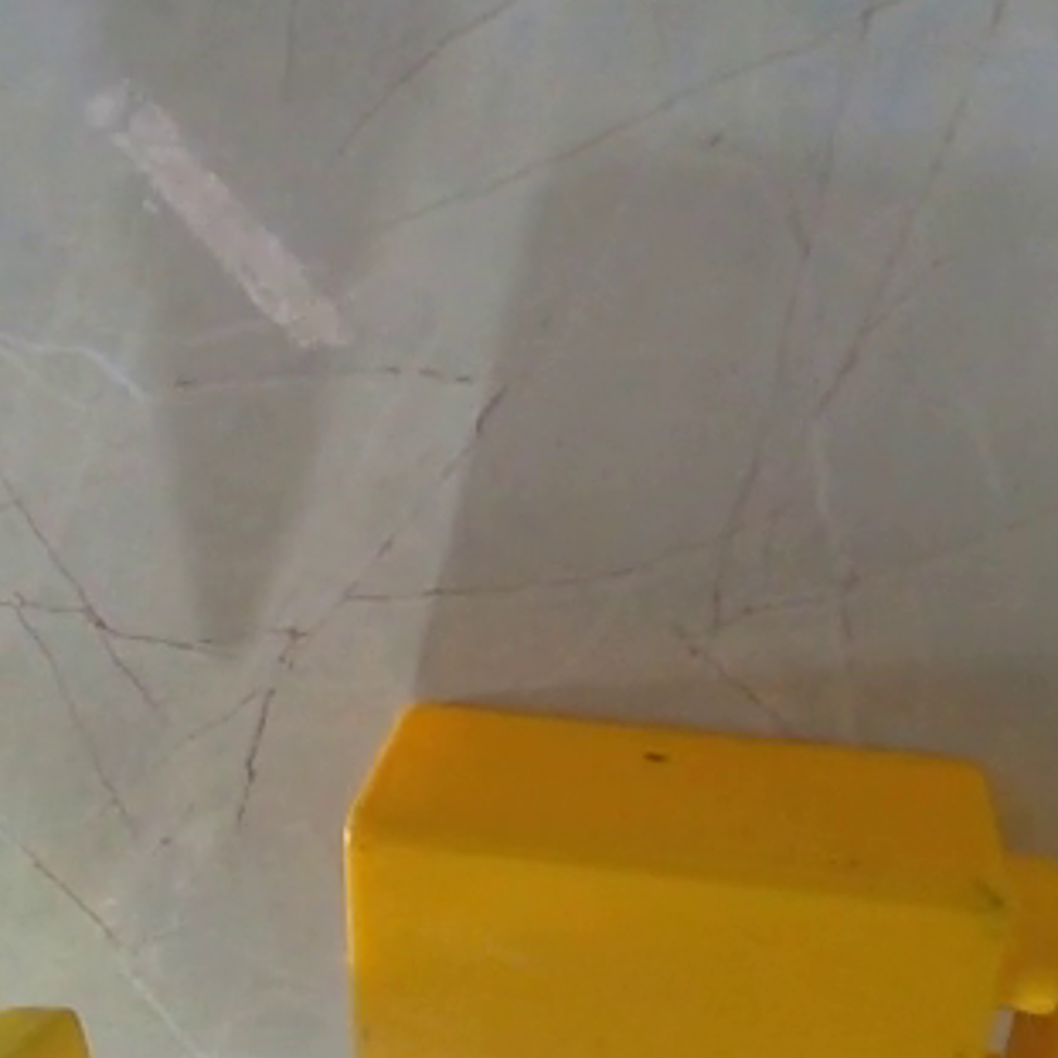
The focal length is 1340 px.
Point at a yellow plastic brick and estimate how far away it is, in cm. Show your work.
Position in the image: (685, 978)
Edge pixels: (351, 942), (988, 1029)
Size in pixels = √((988 − 351)² + (1029 − 942)²) = 643 px
Physical size ≈ 3.8 cm
Depth = focal length × physical size / size in pixels = 1340 × 3.8 / 643 = 7.9 cm
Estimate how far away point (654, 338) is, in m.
0.080
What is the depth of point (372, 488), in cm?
8.7
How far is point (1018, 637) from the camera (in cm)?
8.3
